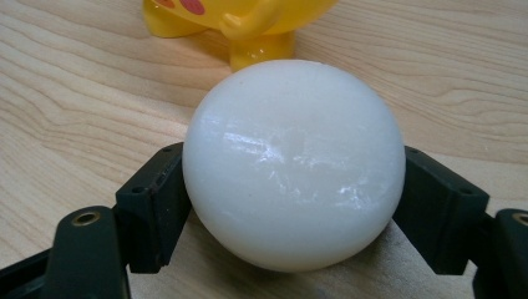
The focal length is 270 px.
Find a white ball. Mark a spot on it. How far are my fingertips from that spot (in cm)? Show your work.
Where the fingertips would meet: pixel (285, 165), depth: about 11.2 cm
White ball: pixel (293, 165), depth: about 6.6 cm
Forward = object depth - fingertip depth = 6.6 - 11.2 = -4.6 cm
Right of the fingertips: about -0.2 cm
Down from the fingertips: about -0.3 cm
Total distance = sqrt(forward^2 + right^2 + down^2) = sqrt((-4.6)^2 + (-0.2)^2 + (-0.3)^2) = 4.6 cm
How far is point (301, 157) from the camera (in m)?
0.066
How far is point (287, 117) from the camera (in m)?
0.071
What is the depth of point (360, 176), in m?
0.066
